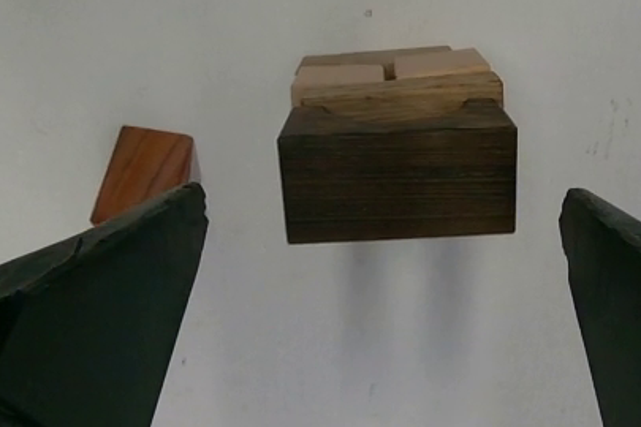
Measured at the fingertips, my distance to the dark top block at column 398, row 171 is 1 cm.
